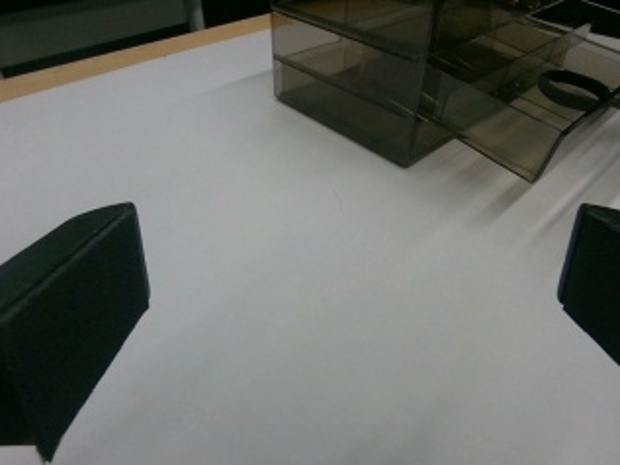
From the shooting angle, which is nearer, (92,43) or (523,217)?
(523,217)

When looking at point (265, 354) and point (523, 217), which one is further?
point (523, 217)

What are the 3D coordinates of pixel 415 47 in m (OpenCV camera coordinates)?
(0.058, -0.101, 0.229)

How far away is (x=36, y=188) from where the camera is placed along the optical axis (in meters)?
0.258

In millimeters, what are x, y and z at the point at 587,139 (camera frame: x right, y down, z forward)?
(207, -69, 308)

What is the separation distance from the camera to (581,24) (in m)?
0.346

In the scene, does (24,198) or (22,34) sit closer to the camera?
(24,198)

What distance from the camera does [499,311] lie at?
7.57 inches

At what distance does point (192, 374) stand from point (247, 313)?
35 millimetres

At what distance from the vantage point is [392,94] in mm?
254

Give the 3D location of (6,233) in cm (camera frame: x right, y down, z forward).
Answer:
(-16.0, 0.0, 22.8)

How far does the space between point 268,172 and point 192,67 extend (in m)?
0.186

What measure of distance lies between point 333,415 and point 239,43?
0.396 m

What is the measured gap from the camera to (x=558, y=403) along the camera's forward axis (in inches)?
6.32

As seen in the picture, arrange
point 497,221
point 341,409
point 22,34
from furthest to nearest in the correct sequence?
point 22,34, point 497,221, point 341,409

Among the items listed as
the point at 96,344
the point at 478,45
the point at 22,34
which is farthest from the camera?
the point at 22,34

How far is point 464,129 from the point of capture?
0.235 meters

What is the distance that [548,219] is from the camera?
0.240 meters

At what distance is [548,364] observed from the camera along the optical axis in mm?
173

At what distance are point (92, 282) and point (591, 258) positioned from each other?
0.091 metres

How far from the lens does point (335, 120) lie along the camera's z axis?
0.303 m

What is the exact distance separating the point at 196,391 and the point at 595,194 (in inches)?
10.10

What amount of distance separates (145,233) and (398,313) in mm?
138
